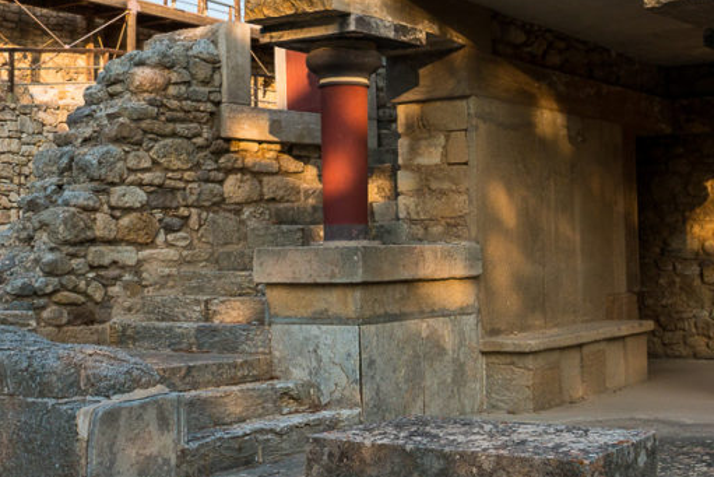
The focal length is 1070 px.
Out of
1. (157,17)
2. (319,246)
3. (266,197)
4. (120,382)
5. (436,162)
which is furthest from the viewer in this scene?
(157,17)

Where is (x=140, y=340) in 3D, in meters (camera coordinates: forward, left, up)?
(6.66, 1.32, -0.62)

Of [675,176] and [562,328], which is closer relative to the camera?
[562,328]

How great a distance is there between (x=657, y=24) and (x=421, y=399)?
3186 mm

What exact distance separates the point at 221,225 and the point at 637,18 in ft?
10.8

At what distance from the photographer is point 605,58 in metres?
8.33

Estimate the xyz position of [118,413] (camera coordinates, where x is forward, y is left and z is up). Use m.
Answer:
(4.35, 0.95, -0.69)

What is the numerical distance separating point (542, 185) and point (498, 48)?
104 cm

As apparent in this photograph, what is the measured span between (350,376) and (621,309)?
3354 mm

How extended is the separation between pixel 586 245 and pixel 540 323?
0.97m

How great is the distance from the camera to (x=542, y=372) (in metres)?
6.57

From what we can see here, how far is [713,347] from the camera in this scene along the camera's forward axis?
9733 mm

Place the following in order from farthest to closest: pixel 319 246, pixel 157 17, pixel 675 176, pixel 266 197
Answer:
pixel 157 17
pixel 675 176
pixel 266 197
pixel 319 246

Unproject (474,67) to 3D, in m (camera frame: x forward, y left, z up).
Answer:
(6.66, -0.74, 1.08)

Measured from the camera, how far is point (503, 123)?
6.96 m

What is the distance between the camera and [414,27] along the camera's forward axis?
6.31 m

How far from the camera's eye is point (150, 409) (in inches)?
175

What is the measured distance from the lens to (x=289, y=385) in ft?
18.6

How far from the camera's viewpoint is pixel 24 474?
4.58m

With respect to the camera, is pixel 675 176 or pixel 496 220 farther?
pixel 675 176

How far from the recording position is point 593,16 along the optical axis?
702 centimetres

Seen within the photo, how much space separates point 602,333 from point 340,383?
2363 mm

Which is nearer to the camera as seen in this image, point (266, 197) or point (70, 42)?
point (266, 197)
